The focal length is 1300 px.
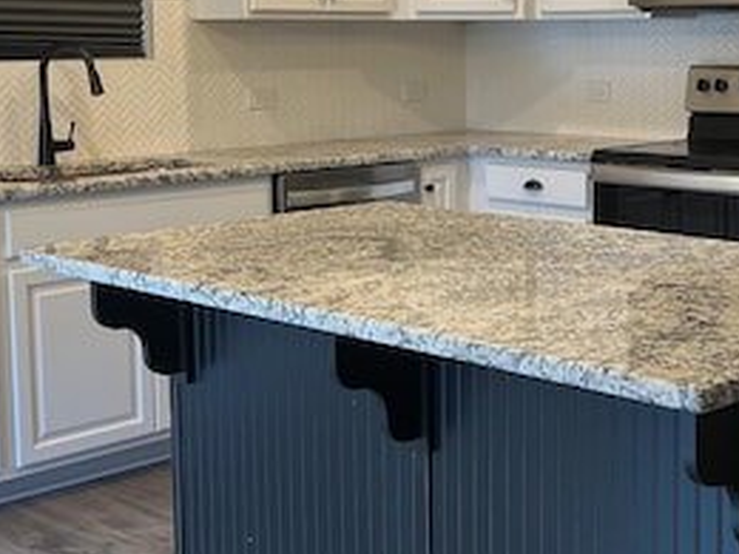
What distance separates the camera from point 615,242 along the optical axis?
248 cm

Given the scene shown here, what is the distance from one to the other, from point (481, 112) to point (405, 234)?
2.91 meters

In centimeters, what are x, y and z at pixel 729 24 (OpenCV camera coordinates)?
(128, -90, 450)

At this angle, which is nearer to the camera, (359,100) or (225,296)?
(225,296)

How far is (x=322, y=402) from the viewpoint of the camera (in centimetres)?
243

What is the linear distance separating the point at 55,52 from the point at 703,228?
205 centimetres

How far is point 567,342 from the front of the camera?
1.69 m

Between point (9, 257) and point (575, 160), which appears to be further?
point (575, 160)

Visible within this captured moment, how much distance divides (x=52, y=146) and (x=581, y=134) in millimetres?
2035

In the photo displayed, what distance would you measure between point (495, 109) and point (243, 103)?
1.17 meters

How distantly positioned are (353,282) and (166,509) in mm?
1869

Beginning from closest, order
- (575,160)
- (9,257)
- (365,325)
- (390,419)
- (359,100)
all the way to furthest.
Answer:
(365,325)
(390,419)
(9,257)
(575,160)
(359,100)

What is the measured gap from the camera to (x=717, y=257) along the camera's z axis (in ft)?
7.54

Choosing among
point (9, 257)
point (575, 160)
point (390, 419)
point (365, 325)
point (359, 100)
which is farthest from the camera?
point (359, 100)

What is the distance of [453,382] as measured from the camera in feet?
7.19

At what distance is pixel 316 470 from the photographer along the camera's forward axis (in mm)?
2479

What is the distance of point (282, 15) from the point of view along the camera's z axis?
450cm

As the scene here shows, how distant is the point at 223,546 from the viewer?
2.77 m

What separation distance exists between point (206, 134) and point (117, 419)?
3.77 feet

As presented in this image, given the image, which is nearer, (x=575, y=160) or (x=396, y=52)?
(x=575, y=160)

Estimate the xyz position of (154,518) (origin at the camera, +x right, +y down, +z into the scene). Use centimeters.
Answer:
(-58, 66, 373)

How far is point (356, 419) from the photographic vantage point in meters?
2.38

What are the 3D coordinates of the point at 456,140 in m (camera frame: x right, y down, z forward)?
(0.33, -0.51, 4.89)
